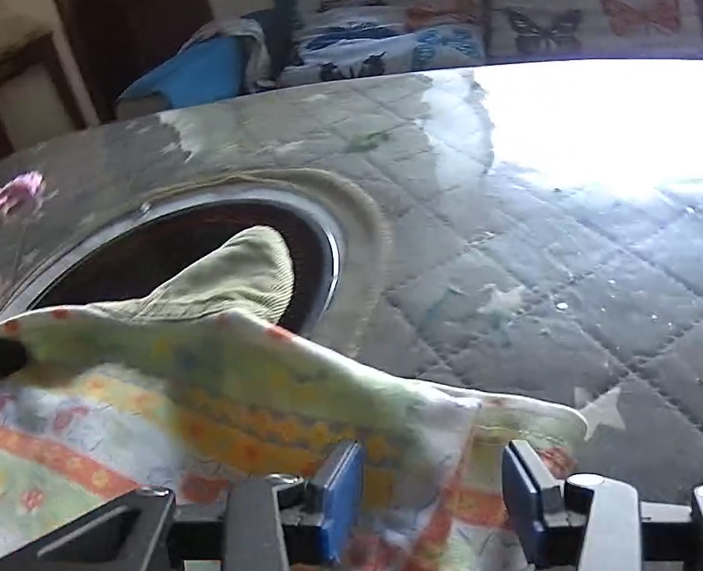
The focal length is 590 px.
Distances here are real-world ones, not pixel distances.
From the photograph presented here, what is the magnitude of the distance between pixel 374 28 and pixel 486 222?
1.529 metres

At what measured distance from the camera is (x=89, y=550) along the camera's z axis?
0.239 ft

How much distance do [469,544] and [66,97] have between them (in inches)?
122.50

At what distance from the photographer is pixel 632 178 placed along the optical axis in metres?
0.305

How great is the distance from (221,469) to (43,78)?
3.077 meters

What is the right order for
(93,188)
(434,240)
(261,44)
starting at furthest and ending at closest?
1. (261,44)
2. (93,188)
3. (434,240)

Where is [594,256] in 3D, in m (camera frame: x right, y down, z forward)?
(0.113, -0.015, 0.259)

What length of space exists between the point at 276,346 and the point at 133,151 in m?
0.479

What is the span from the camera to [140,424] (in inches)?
8.13

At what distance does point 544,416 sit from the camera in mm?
164

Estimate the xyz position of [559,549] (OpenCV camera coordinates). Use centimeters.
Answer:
(3.2, 4.1, 8.1)

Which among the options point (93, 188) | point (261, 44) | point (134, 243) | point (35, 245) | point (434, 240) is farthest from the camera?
point (261, 44)

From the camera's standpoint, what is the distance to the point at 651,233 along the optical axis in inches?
10.35

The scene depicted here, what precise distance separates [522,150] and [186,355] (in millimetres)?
251

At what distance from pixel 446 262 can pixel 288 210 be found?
131 mm

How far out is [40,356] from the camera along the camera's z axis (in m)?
0.265

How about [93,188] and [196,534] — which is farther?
[93,188]

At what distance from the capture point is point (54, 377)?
252 millimetres

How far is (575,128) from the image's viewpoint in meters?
0.372

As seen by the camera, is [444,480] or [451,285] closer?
[444,480]

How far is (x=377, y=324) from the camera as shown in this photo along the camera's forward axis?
0.261m

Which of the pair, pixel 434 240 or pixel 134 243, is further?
pixel 134 243

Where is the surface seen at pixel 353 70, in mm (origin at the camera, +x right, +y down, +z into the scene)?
(-7, -599, 1573)
